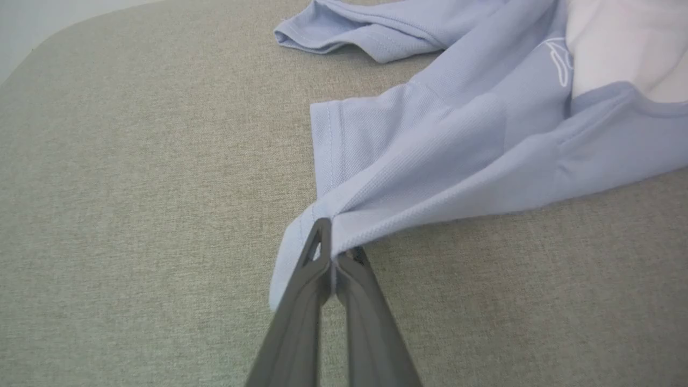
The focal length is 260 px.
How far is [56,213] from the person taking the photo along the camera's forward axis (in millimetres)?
164

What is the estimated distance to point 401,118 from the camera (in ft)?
0.553

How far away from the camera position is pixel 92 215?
0.160 meters

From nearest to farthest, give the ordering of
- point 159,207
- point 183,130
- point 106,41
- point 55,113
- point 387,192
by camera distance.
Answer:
point 387,192
point 159,207
point 183,130
point 55,113
point 106,41

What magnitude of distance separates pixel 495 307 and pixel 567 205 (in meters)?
0.074

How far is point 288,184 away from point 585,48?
0.626ft

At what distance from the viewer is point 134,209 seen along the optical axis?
0.159 metres

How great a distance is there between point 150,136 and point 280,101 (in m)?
0.095

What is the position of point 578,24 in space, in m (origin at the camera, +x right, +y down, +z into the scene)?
(0.142, -0.110, 0.152)

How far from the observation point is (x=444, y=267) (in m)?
0.139

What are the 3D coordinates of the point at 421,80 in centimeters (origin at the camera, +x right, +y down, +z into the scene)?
(5.1, -8.2, 17.4)

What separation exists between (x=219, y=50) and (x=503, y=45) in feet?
0.732

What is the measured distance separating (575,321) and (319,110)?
0.186m

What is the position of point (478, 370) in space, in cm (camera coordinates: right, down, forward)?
(6.5, 8.0, 12.6)

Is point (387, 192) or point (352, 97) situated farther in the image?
point (352, 97)

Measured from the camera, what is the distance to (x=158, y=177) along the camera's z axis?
0.167 meters

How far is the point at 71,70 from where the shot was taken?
24.5 cm

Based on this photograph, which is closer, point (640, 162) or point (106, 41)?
point (640, 162)

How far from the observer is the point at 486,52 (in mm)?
167

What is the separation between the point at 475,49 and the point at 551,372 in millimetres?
189

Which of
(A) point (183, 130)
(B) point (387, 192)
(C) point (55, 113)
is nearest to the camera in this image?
(B) point (387, 192)

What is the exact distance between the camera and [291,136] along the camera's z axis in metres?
0.173
